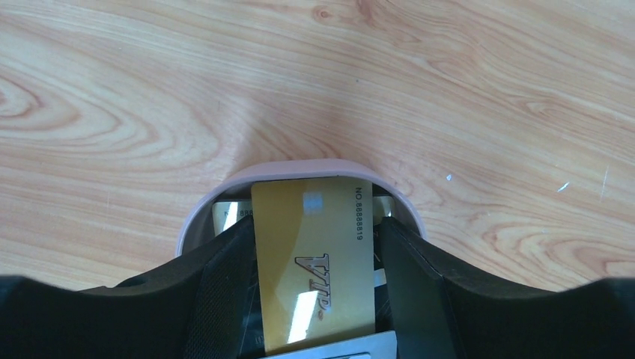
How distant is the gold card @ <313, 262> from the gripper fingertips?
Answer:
1.8cm in a straight line.
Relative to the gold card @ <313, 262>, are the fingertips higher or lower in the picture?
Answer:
The fingertips are higher in the picture.
